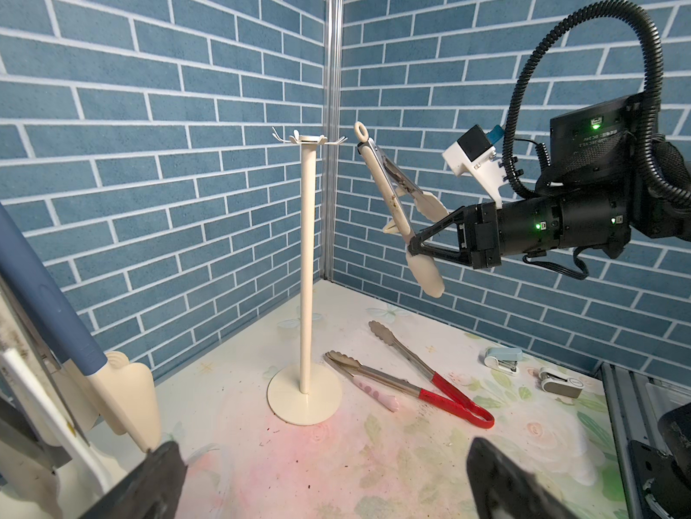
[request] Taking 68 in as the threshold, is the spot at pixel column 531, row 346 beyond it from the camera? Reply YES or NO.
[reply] NO
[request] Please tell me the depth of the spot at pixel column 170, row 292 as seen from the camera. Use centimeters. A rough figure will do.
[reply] About 53 cm.
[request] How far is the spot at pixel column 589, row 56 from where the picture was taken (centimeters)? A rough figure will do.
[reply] The depth is 56 cm.
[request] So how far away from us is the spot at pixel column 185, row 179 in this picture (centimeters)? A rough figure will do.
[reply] Its depth is about 51 cm.
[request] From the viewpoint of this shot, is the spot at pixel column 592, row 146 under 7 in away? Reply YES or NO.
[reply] NO
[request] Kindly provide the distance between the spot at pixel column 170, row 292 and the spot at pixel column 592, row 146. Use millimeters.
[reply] ~630 mm
